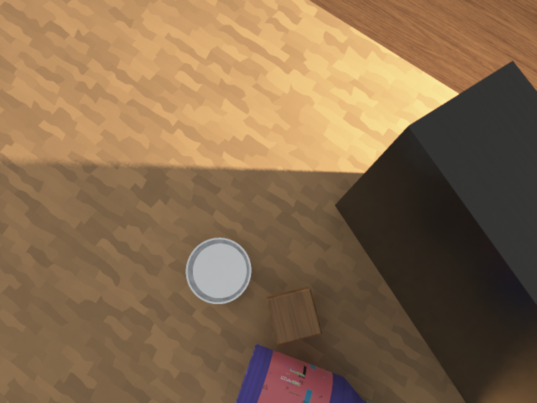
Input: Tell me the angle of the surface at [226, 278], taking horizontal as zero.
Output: 0 deg
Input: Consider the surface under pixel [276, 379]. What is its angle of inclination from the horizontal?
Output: 23 deg
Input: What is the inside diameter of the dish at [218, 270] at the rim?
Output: 2.2 inches
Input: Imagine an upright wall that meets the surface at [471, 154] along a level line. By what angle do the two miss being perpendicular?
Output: 0 deg
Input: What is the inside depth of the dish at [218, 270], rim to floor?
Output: 0.4 inches
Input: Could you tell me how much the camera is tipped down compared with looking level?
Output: 80 deg
